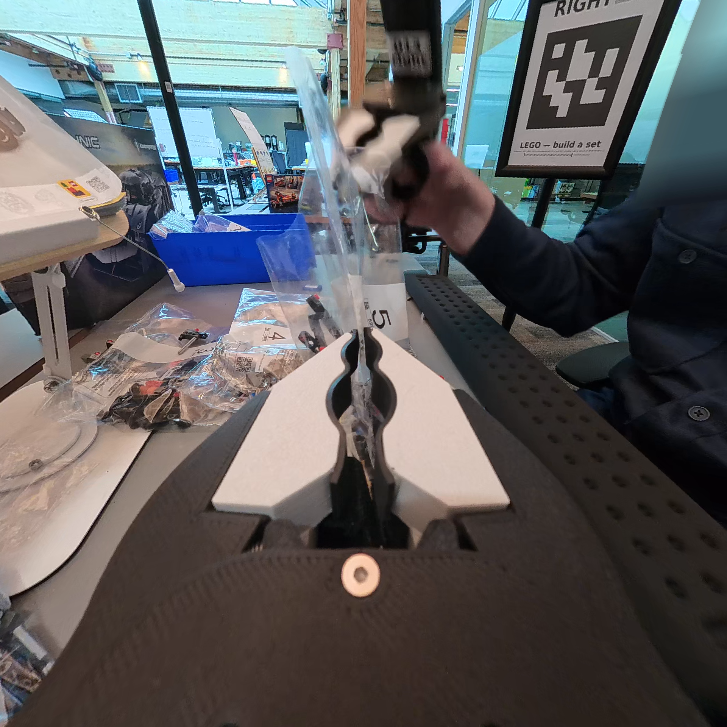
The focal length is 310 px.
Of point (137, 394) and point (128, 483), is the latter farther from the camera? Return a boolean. false
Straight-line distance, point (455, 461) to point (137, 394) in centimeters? 33.9
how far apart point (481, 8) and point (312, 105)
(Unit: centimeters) 471.9
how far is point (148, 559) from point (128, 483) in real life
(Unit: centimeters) 24.4
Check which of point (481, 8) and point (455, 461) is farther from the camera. point (481, 8)
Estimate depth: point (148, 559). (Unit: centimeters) 5.5
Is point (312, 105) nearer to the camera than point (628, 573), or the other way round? point (312, 105)
